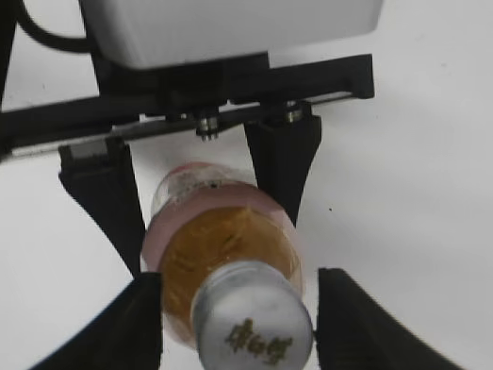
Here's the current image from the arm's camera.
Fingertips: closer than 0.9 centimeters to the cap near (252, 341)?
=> Nope.
